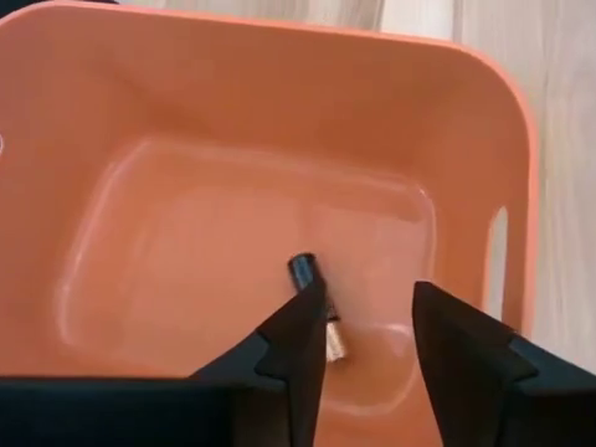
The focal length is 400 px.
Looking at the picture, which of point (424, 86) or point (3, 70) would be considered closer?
point (424, 86)

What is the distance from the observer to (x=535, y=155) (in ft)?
0.37

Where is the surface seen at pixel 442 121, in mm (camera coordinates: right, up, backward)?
(57, 40, -155)

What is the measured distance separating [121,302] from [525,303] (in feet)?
0.57

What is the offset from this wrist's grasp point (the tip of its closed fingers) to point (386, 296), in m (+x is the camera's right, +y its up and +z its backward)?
(0.020, -0.014, -0.073)

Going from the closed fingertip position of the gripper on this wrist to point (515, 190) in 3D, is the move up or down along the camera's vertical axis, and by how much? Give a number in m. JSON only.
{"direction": "up", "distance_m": 0.029}

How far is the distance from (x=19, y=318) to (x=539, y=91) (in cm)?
27.6

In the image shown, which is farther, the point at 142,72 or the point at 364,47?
the point at 142,72

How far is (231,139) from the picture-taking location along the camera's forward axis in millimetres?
210

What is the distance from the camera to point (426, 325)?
9.1 centimetres

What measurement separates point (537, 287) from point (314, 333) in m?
0.14

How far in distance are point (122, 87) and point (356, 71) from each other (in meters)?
0.11

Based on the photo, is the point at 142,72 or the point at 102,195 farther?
the point at 102,195

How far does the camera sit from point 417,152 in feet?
0.58

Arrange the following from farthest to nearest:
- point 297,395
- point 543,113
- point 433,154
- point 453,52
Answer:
point 543,113 → point 433,154 → point 453,52 → point 297,395

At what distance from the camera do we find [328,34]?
0.14m

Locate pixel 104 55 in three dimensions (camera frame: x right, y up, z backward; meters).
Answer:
(-0.083, 0.073, -0.182)

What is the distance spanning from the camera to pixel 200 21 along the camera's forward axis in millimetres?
151

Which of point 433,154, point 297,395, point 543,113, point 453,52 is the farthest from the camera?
point 543,113

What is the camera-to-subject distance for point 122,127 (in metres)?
0.21

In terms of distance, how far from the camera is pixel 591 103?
20.0 cm

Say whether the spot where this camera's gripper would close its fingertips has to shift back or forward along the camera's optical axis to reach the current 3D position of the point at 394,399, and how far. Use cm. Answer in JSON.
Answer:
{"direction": "forward", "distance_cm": 5.8}

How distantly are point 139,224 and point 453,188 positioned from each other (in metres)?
0.15

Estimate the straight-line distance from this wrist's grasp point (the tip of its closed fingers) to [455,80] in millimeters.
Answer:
83

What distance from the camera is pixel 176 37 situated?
0.529ft

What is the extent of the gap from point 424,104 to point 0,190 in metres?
0.18

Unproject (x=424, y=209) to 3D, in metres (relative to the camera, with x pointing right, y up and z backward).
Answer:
(0.061, 0.007, -0.191)
